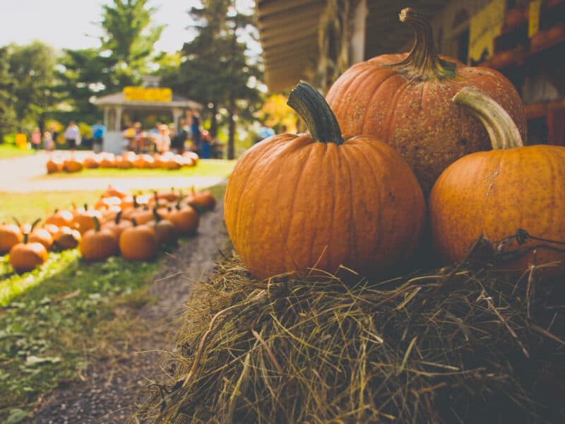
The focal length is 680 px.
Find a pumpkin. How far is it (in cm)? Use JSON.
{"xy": [419, 103], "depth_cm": 111.0}
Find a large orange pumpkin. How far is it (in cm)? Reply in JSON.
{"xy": [321, 199], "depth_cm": 106.3}
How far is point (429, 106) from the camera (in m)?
1.106
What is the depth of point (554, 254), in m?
1.030
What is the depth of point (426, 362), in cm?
97.3
